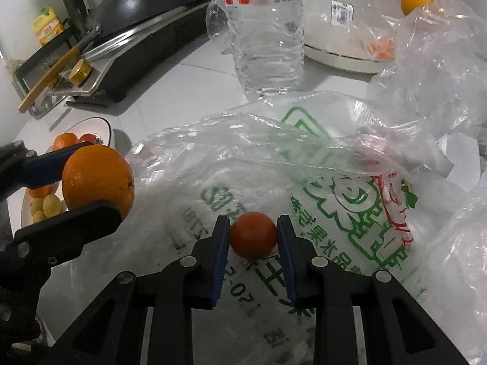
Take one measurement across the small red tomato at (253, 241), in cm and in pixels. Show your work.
True size ≈ 2.7 cm
Edge pixels: (253, 211), (253, 259)
Size in the image = 259 - 211 = 48 px
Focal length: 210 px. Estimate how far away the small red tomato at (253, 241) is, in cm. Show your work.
Depth = focal length × true size / size in the image = 210 × 2.7 / 48 = 11.8 cm
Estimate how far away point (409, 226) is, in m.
0.105
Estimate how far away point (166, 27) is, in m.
0.281
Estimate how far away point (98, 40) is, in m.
0.291
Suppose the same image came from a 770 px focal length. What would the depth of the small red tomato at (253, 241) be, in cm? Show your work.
Depth = focal length × true size / size in the image = 770 × 2.7 / 48 = 43.3 cm
